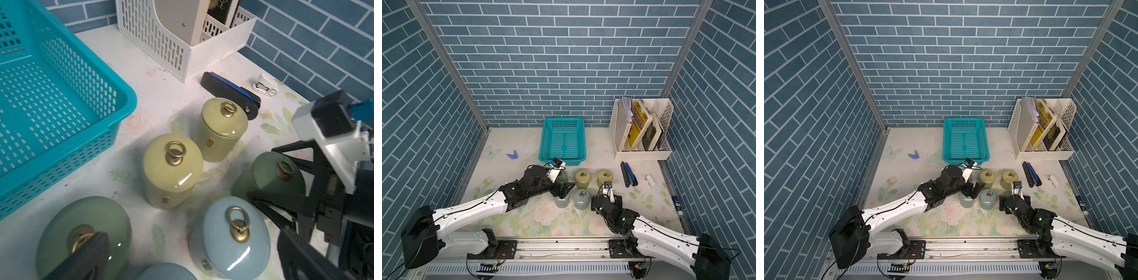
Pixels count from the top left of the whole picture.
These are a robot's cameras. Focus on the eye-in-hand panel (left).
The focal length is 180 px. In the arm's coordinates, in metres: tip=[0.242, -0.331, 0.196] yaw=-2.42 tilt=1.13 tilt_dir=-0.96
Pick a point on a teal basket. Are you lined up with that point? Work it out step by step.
Teal basket: at (121, 91)
Spot straight below the gripper: (161, 259)
Gap right in the image ≈ -0.087 m
Gap up in the image ≈ 0.180 m
Image right, in the arm's axes = (cos(yaw), sin(yaw)) = (cos(-2.42), sin(-2.42)) = (-0.751, -0.661)
Image up, in the arm's axes = (-sin(yaw), cos(yaw)) = (0.661, -0.751)
Move = gap right · image right + gap up · image up = -0.087 · (-0.751, -0.661) + 0.180 · (0.661, -0.751) = (0.184, -0.078) m
New position = tip + move = (0.242, -0.331) + (0.184, -0.078) = (0.426, -0.409) m
Length of the move = √(0.184² + (-0.078)²) = 0.200 m
Lined up (within 0.02 m)? 0.200 ≥ 0.02, so no
